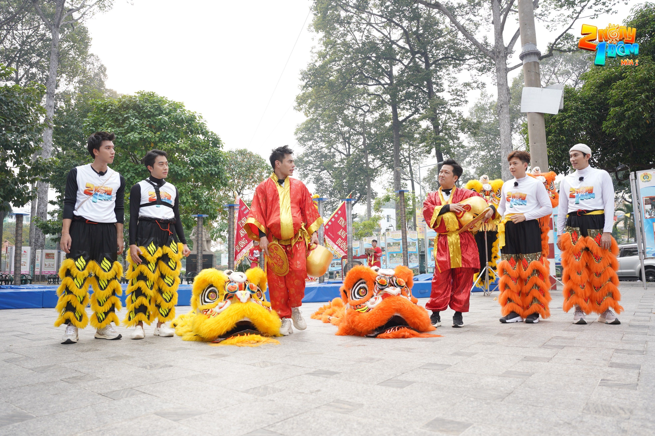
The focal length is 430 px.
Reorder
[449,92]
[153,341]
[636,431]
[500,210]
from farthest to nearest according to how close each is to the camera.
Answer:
1. [449,92]
2. [500,210]
3. [153,341]
4. [636,431]

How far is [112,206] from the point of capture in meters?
3.91

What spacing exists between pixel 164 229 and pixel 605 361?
138 inches

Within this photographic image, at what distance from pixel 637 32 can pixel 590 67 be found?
2645mm

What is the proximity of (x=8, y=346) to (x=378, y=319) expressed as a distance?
298cm

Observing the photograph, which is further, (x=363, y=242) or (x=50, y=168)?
(x=363, y=242)

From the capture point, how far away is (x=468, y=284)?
4.22 metres

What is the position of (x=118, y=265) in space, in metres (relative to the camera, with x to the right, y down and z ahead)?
(-1.90, 0.43, 3.95)

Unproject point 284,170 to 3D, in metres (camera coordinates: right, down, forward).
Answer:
(-0.41, -0.45, 4.16)

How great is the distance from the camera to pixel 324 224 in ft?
37.9

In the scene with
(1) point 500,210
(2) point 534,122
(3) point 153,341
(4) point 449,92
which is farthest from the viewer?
(4) point 449,92

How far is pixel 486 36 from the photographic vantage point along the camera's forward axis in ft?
69.3

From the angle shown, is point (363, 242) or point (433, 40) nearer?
point (433, 40)

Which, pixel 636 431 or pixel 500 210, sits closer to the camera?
pixel 636 431

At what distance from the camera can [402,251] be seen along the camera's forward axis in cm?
1216

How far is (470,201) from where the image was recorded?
13.7 ft

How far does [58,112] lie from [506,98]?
19.0 metres

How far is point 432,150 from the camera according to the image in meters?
21.8

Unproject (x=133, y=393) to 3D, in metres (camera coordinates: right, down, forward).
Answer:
(-0.89, 0.81, 1.99)

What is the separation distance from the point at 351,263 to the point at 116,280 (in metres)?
8.79

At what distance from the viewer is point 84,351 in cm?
316

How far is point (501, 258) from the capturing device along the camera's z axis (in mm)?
4578

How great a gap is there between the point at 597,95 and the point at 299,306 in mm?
10921
